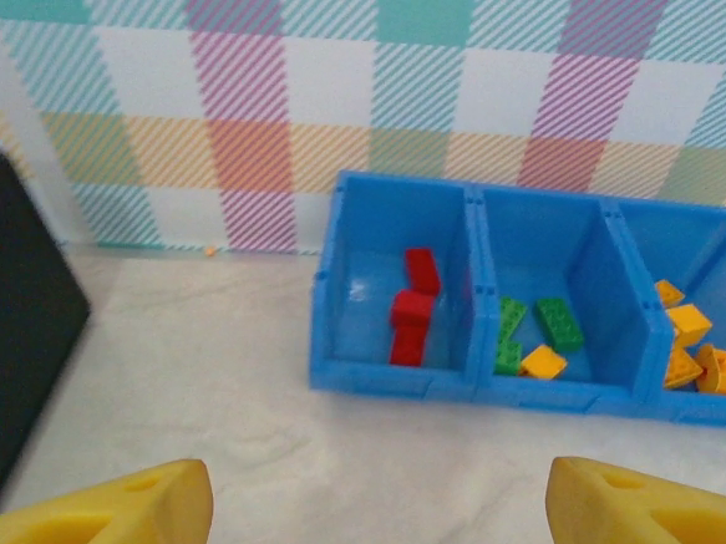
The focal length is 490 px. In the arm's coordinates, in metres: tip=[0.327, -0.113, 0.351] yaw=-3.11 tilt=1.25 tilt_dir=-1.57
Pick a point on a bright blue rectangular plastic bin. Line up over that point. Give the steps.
Bright blue rectangular plastic bin: pixel (394, 374)
Spot straight below the gripper: below the image
Offset right in the image ≈ 0.042 m
Offset up in the image ≈ 0.229 m
Image right, in the arm's axes = (cos(yaw), sin(yaw)) = (cos(-3.11), sin(-3.11)) = (-1.000, -0.032)
Image up, in the arm's axes = (-sin(yaw), cos(yaw)) = (0.032, -1.000)
Move = offset right × image right + offset up × image up = 0.042 × (-1.000, -0.032) + 0.229 × (0.032, -1.000) = (-0.035, -0.230) m
Target = tip + move = (0.327, -0.113) + (-0.035, -0.230) = (0.292, -0.343) m
Distance to move = √((-0.035)² + (-0.230)²) = 0.233 m
Already lined up (within 0.02 m)? 0.233 ≥ 0.02, so no
